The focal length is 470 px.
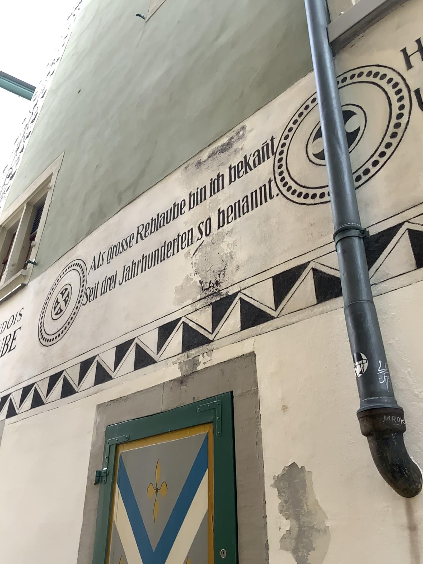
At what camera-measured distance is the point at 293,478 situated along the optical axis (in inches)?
65.6

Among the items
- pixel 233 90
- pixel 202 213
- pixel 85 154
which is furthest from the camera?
pixel 85 154

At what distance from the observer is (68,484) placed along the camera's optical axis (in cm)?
267

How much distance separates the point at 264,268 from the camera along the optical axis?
216 cm

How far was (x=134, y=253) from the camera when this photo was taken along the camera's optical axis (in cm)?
310

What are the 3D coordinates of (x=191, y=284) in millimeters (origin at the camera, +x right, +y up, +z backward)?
(-102, -43, -2527)

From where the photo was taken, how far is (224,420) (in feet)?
6.58

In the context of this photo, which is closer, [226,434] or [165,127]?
[226,434]

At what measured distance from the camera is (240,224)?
242 centimetres

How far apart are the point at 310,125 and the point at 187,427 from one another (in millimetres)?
1562

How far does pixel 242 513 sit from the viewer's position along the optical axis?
177 cm

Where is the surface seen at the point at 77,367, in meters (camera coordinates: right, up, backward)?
(-0.88, -0.60, -3.09)

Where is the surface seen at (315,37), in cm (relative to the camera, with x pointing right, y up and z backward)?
(51, 118, -232)

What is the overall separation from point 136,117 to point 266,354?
2951 millimetres

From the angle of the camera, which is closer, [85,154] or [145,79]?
[145,79]

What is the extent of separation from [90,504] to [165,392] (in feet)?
2.42

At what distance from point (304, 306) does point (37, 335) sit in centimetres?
260

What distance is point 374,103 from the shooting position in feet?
6.68

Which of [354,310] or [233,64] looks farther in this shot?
[233,64]

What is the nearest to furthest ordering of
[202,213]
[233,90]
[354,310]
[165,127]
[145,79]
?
[354,310] < [202,213] < [233,90] < [165,127] < [145,79]

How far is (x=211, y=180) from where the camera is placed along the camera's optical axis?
276 cm

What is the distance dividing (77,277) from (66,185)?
5.76 ft

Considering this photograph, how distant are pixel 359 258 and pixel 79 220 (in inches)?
118
